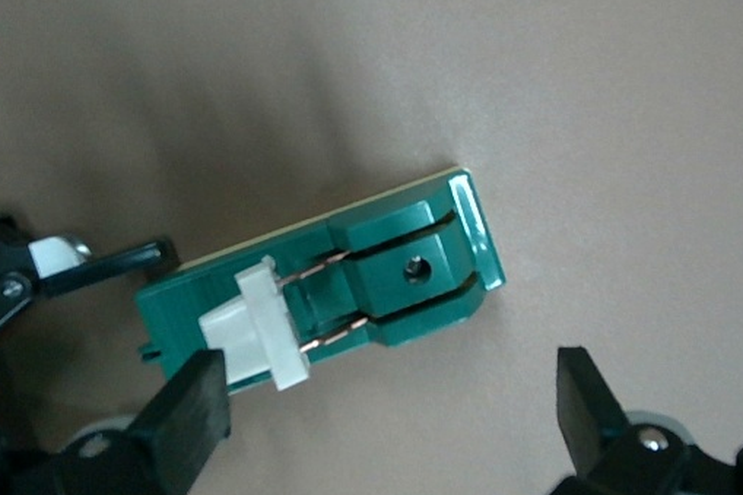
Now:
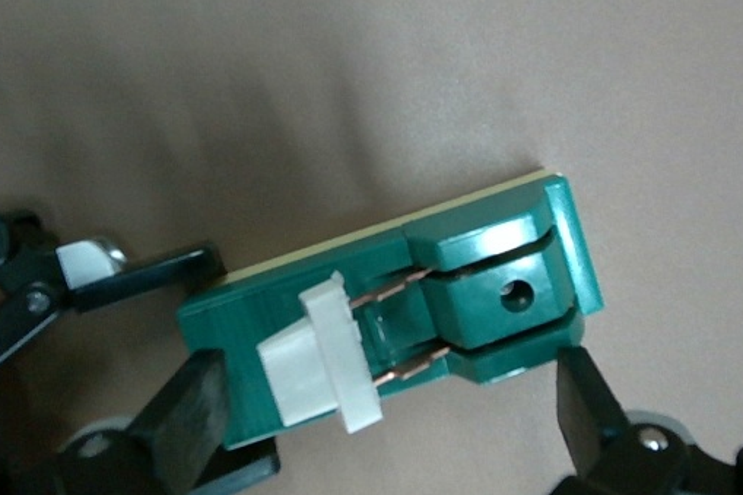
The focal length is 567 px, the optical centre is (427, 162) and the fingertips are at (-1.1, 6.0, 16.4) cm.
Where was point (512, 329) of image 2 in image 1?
[414, 300]
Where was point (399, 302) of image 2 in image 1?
[323, 281]
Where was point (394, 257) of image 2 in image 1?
[318, 243]
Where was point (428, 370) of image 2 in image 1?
[348, 337]
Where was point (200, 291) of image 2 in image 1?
[157, 277]
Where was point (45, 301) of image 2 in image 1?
[19, 288]
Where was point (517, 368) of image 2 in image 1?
[420, 333]
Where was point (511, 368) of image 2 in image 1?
[415, 333]
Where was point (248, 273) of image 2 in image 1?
[200, 261]
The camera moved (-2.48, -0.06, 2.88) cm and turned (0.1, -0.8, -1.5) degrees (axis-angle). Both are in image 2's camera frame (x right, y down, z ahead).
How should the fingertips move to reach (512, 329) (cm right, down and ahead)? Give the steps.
In image 1: (414, 300)
Lens distortion: small
With the camera's turn undone = (414, 300) rotated by (-0.1, 0.8, 1.5) degrees = (418, 301)
Shift in x = 418 - 512 = -94 px
Pixels from centre = 418 - 427 = -9 px
Depth = (focal length * move right - pixels from centre * move ahead) / shift = (567 * (-2.48) - (-9) * 2.88) / (-94) = (-1406.16 - (-25.92)) / (-94) = -1380.24 / (-94) = 14.7 cm
Right of the camera = (x - centre x) * depth / focal length = (512 - 427) * 14.7 / 567 = 2.2 cm
Down from the camera = (y - centre y) * depth / focal length = (329 - 162) * 14.7 / 567 = 4.3 cm
Offset = (right, down, depth) - fingertips = (2.2, 4.3, 14.7) - (-1.1, 6.0, 16.4) = (3.3, -1.7, -1.7) cm
Between the fingers? maybe
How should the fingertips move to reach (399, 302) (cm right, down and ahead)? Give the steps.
In image 1: (323, 281)
Lens distortion: small
With the camera's turn undone = (323, 281) rotated by (-0.1, 0.8, 1.5) degrees = (328, 279)
Shift in x = 328 - 399 = -71 px
Pixels from centre = 328 - 427 = -99 px
Depth = (focal length * move right - pixels from centre * move ahead) / shift = (567 * (-2.48) - (-99) * 2.88) / (-71) = (-1406.16 - (-285.12)) / (-71) = -1121.04 / (-71) = 15.8 cm
Right of the camera = (x - centre x) * depth / focal length = (399 - 427) * 15.8 / 567 = -0.8 cm
Down from the camera = (y - centre y) * depth / focal length = (302 - 162) * 15.8 / 567 = 3.9 cm
Offset = (right, down, depth) - fingertips = (-0.8, 3.9, 15.8) - (-1.1, 6.0, 16.4) = (0.3, -2.1, -0.6) cm
Between the fingers? no
